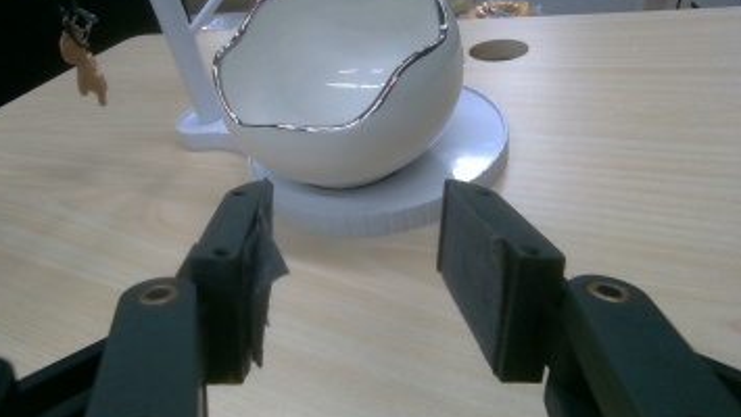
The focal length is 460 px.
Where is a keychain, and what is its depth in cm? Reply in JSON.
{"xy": [78, 21], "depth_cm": 30.7}
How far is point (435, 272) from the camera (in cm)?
21.7
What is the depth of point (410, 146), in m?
0.22
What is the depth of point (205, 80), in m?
0.35
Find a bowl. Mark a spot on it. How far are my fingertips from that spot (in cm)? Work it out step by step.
Where the fingertips would meet: pixel (352, 211), depth ≈ 11.2 cm
Bowl: pixel (337, 65), depth ≈ 29.2 cm
Ahead = object depth - fingertip depth = 29.2 - 11.2 = 18.0 cm
Right of the fingertips ≈ 0.5 cm
Down from the fingertips ≈ -8.4 cm
Total distance = sqrt(ahead^2 + right^2 + down^2) = sqrt(18.0^2 + 0.5^2 + (-8.4)^2) = 19.9 cm
